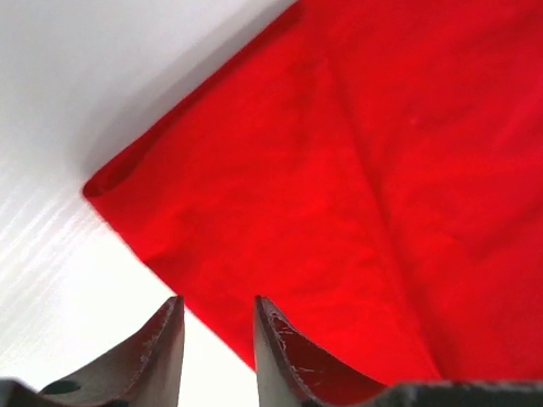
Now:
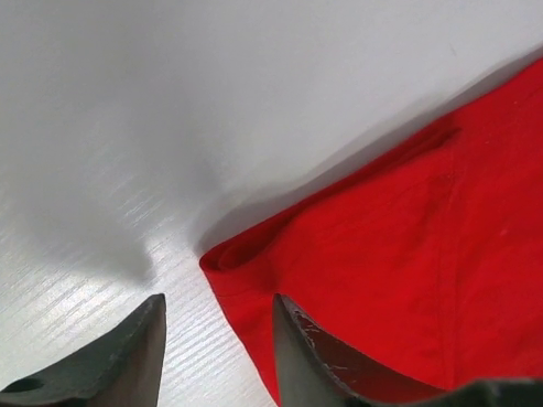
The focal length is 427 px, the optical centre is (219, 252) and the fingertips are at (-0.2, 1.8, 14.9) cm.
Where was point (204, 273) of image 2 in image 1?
[89, 200]
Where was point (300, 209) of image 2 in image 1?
[170, 120]
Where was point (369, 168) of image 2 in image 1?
[227, 67]
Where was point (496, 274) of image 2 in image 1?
[421, 168]
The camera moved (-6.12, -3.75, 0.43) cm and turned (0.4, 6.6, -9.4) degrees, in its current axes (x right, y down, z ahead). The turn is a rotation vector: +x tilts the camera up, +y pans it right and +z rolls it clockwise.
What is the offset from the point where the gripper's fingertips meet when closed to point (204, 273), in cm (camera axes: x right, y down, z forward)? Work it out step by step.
Same point in image 1: (89, 200)
Lens distortion: small
Corrected for the turn = (89, 200) rotated by (-0.4, -6.6, 9.4) degrees = (44, 175)
Parallax in x = 44 - 204 = -160 px
Pixels from centre = 44 - 219 = -175 px
Depth = (focal length × move right - pixels from centre × move ahead) / parallax = (427 × (-6.12) - (-175) × 0.43) / (-160) = (-2613.24 - (-75.25)) / (-160) = -2537.99 / (-160) = 15.9 cm
Right of the camera = (x - centre x) × depth / focal length = (204 - 219) × 15.9 / 427 = -0.6 cm
Down from the camera = (y - centre y) × depth / focal length = (273 - 252) × 15.9 / 427 = 0.8 cm
From the fingertips = (right, down, depth) - fingertips = (-0.6, 0.8, 15.9) - (-0.2, 1.8, 14.9) = (-0.4, -1.0, 1.0) cm
Between the fingers? maybe
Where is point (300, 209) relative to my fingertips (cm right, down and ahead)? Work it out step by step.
Same point in image 1: (170, 120)
Lens distortion: small
Corrected for the turn = (170, 120) rotated by (-0.4, -6.6, 9.4) degrees = (142, 111)
Parallax in x = 142 - 300 = -158 px
Pixels from centre = 142 - 219 = -77 px
Depth = (focal length × move right - pixels from centre × move ahead) / parallax = (427 × (-6.12) - (-77) × 0.43) / (-158) = (-2613.24 - (-33.11)) / (-158) = -2580.13 / (-158) = 16.3 cm
Right of the camera = (x - centre x) × depth / focal length = (300 - 219) × 16.3 / 427 = 3.1 cm
Down from the camera = (y - centre y) × depth / focal length = (209 - 252) × 16.3 / 427 = -1.6 cm
From the fingertips = (right, down, depth) - fingertips = (3.1, -1.6, 16.3) - (-0.2, 1.8, 14.9) = (3.3, -3.4, 1.4) cm
Between the fingers? no
